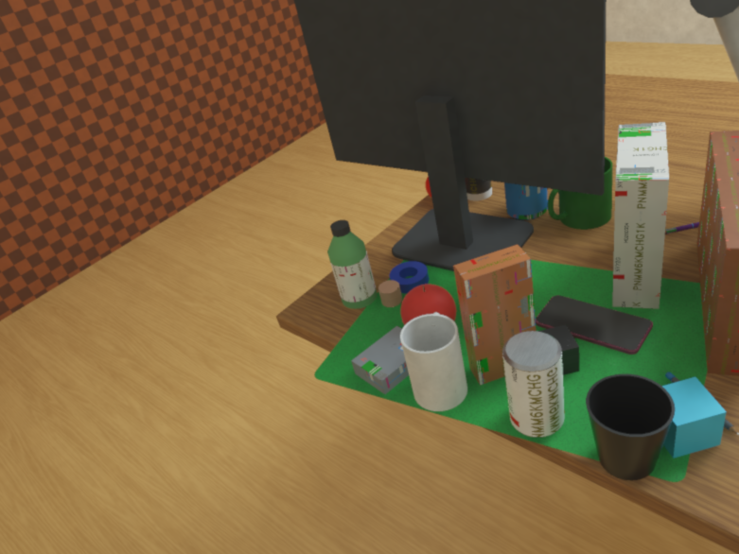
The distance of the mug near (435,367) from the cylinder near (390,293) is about 25 cm.
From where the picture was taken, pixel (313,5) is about 101 cm away.
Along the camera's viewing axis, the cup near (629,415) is 72 cm out.
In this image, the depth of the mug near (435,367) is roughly 78 cm.
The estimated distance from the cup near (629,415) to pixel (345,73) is 69 cm.
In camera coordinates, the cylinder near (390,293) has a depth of 101 cm.
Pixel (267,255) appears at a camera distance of 271 cm.
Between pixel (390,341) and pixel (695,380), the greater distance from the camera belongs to pixel (390,341).
